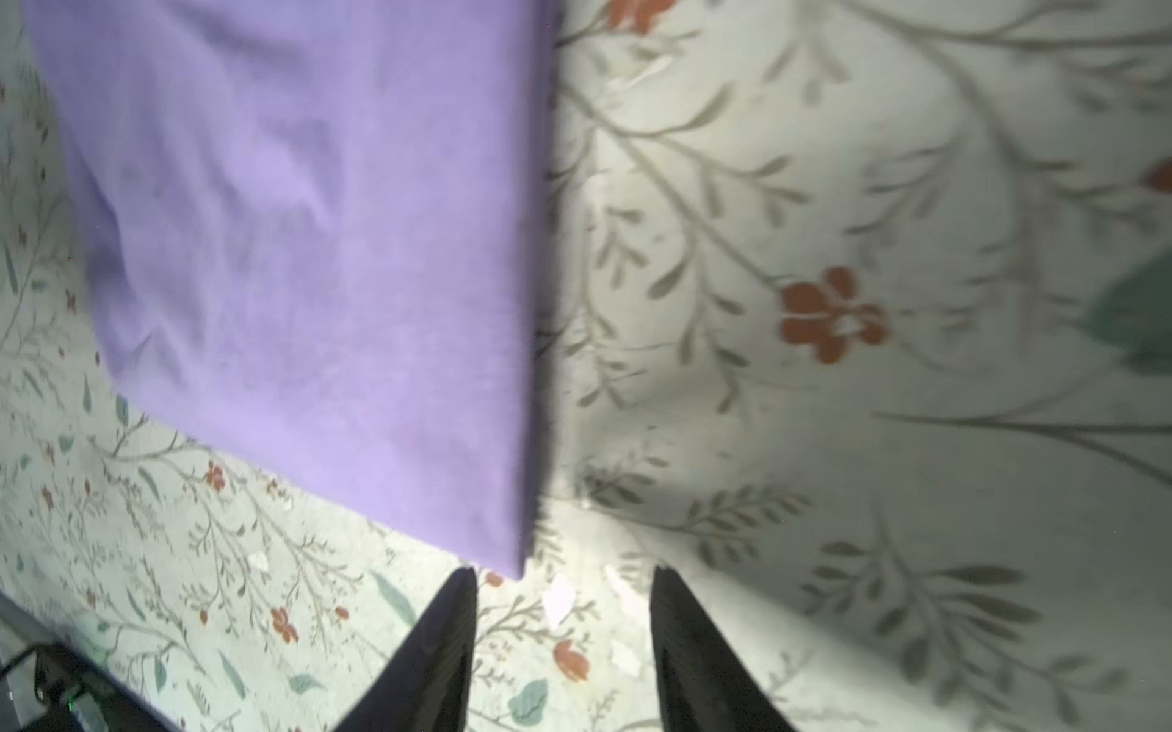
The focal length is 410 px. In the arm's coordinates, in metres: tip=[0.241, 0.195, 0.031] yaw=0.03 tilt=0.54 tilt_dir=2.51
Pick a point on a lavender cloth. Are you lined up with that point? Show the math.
Lavender cloth: pixel (307, 148)
Going straight down, the gripper lands at: (597, 539)
Error right in the image ~ -0.073 m
Error up in the image ~ 0.099 m
Image right, in the arm's axes = (cos(yaw), sin(yaw)) = (cos(0.03), sin(0.03)) = (1.000, 0.030)
Image up, in the arm's axes = (-sin(yaw), cos(yaw)) = (-0.030, 1.000)
Move = error right * image right + error up * image up = -0.073 * (1.000, 0.030) + 0.099 * (-0.030, 1.000) = (-0.076, 0.097) m
Target = tip + move = (0.241, 0.195) + (-0.076, 0.097) = (0.165, 0.292) m
Distance to move = sqrt((-0.076)**2 + 0.097**2) = 0.123 m
Lined up (within 0.02 m)? 0.123 >= 0.02, so no
